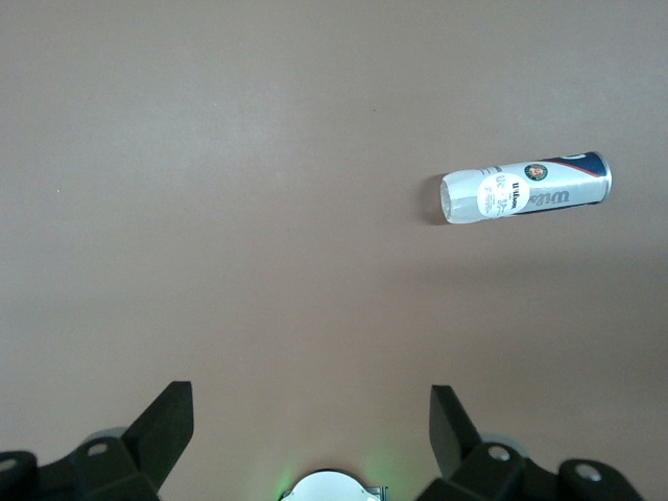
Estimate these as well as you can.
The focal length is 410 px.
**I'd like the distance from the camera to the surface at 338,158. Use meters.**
0.610

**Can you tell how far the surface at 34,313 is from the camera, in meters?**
0.680

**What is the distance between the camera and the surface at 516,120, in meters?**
0.590

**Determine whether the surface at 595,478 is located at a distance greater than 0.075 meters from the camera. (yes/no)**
Yes

